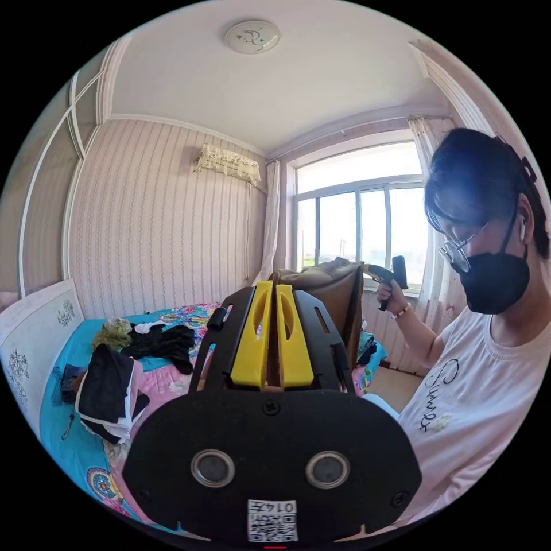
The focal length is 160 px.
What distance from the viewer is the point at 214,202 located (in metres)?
2.073

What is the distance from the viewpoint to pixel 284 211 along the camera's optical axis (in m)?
2.510

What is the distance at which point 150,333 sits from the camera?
3.580 feet

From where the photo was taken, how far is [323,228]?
7.530ft

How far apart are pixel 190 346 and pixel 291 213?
2.391 meters

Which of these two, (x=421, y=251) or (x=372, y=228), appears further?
(x=372, y=228)

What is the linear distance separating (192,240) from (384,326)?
2619 millimetres

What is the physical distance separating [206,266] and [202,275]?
0.144 metres

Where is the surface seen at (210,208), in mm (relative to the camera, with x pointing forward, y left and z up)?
(2036, 962, 1022)

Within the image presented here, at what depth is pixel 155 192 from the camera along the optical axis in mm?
1479

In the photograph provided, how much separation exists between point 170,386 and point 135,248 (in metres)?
1.634

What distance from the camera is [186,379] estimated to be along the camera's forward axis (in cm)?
74.0

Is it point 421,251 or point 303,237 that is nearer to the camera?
point 421,251

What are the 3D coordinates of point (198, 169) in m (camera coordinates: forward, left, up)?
(1.674, 1.055, 1.465)

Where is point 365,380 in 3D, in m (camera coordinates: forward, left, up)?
(0.871, -0.586, -0.672)

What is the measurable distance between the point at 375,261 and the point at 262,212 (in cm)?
197.8

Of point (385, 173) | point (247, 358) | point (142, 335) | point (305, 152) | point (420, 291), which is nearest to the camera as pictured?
point (247, 358)

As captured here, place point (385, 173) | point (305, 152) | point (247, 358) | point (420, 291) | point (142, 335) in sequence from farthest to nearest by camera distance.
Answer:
point (305, 152) > point (385, 173) > point (420, 291) > point (142, 335) > point (247, 358)

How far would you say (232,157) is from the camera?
188.9 centimetres

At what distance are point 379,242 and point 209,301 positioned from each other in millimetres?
2419

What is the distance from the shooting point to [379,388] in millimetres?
1247

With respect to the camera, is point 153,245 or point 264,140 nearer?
point 153,245

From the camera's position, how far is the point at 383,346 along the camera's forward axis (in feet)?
5.250
